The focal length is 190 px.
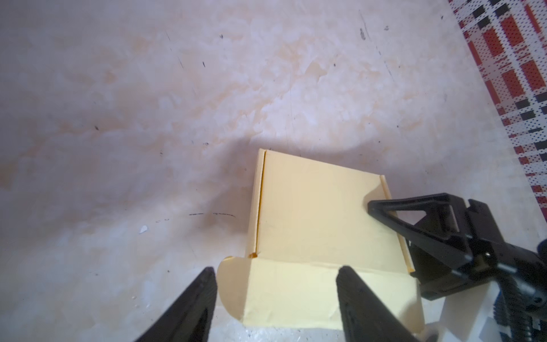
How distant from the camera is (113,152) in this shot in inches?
7.39

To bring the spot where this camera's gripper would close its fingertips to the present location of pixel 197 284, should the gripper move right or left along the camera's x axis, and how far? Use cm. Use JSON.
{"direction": "left", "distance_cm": 3.4}

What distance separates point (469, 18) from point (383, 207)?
68.7 cm

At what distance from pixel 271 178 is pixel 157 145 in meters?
0.125

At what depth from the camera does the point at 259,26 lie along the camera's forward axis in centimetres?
27.8

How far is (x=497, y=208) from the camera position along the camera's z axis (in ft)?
1.354

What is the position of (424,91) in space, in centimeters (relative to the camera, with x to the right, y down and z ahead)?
(29.9, -14.7, 39.4)

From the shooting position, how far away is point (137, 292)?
0.573 feet

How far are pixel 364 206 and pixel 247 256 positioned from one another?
13.1 centimetres

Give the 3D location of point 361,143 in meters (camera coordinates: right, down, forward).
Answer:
(0.134, -0.037, 0.306)

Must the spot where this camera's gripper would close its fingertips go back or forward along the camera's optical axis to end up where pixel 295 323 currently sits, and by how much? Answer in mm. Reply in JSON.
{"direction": "forward", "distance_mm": 43}

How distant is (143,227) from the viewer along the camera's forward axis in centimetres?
18.5

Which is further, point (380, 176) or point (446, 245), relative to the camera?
point (380, 176)

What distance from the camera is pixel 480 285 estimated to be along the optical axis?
0.166 meters

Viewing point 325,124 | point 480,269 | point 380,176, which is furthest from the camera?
point 325,124

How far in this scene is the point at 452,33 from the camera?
487 millimetres

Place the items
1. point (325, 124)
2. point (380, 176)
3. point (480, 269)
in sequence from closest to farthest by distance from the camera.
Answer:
point (480, 269) → point (380, 176) → point (325, 124)

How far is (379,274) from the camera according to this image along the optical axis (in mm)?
171

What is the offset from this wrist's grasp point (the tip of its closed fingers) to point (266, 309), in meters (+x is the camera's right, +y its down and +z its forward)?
(-0.007, 0.041, 0.040)

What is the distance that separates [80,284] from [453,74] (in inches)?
27.81

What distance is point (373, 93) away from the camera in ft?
1.109

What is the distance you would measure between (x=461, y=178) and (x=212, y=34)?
0.504m

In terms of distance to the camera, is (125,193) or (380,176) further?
(380,176)

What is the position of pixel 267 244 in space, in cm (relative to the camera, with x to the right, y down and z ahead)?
(-0.8, 5.8, 15.7)

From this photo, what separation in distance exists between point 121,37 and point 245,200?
0.214m

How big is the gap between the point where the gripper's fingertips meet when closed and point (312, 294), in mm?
70
